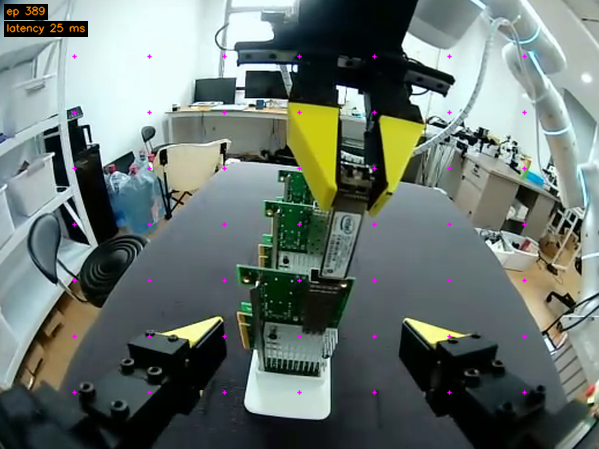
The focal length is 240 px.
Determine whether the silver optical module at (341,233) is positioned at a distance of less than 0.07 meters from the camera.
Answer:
no
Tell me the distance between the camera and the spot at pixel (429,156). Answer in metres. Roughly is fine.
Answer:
2.44 meters
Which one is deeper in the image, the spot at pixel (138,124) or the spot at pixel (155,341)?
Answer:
the spot at pixel (138,124)
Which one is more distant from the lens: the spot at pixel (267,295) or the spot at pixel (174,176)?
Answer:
the spot at pixel (174,176)
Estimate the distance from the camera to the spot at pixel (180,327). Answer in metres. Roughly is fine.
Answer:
0.24 meters
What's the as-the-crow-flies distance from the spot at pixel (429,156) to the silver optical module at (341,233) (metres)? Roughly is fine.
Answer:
2.86 meters
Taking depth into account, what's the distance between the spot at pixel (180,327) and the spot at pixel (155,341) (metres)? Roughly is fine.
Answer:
0.21 meters
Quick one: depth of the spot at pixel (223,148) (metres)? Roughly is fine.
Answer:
1.40 meters
